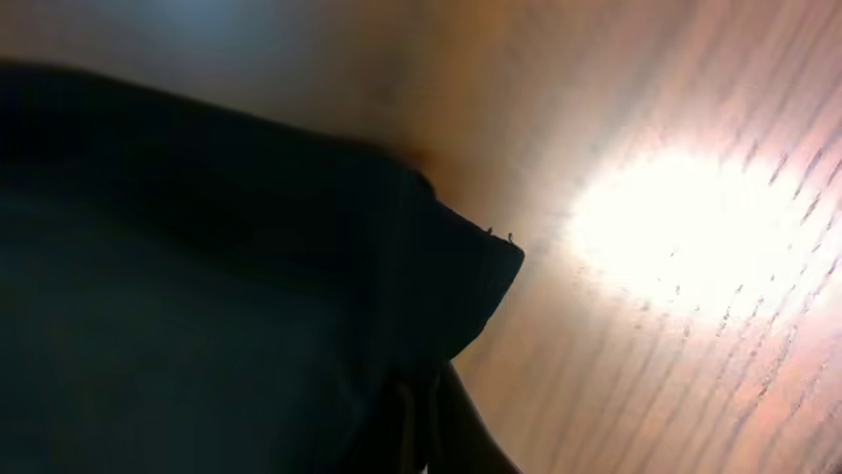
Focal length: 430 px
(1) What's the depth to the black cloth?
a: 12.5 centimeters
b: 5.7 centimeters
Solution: a
